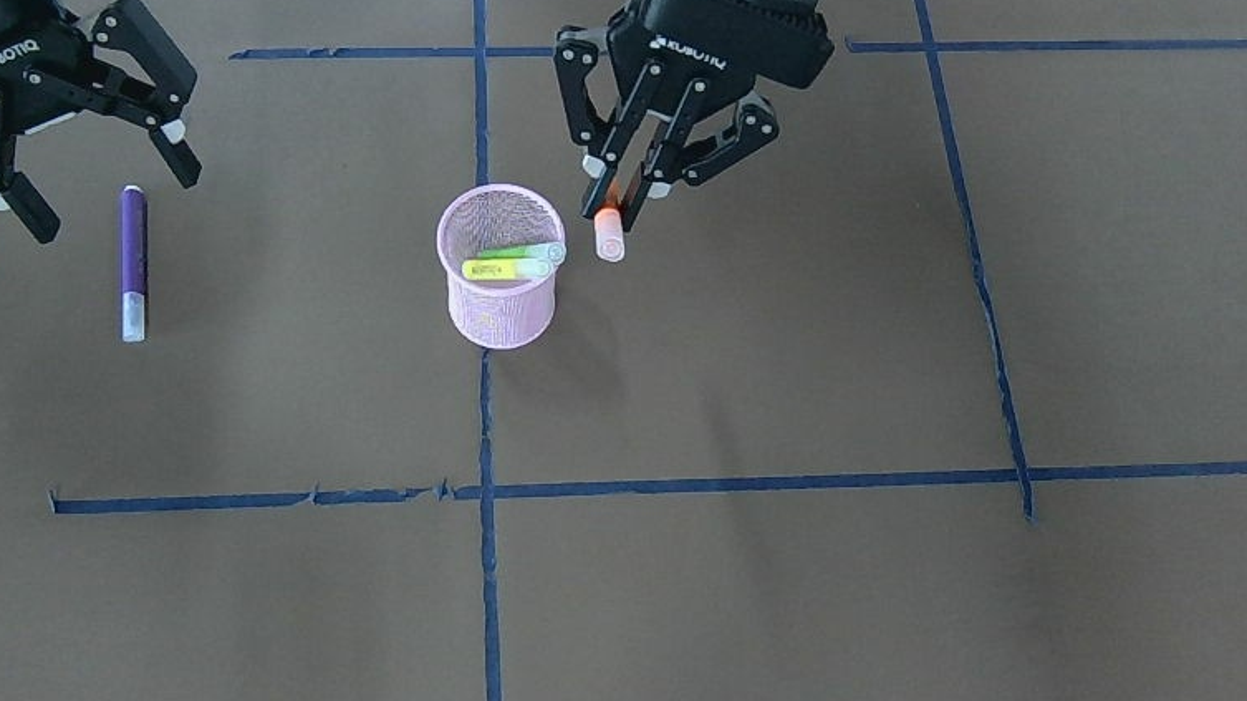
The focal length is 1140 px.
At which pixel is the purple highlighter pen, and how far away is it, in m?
(134, 241), 0.896 m
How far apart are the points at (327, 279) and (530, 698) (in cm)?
35.6
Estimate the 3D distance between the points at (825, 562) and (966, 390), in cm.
18.4
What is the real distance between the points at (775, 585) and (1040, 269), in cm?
35.2
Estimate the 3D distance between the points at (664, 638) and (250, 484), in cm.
31.6
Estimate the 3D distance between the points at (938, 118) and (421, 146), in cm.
44.4
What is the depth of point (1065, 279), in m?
0.928
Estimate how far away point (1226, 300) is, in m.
0.927
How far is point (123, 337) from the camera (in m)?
0.870
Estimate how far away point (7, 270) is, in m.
0.885
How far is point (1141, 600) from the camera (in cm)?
81.8
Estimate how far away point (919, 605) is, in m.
0.813
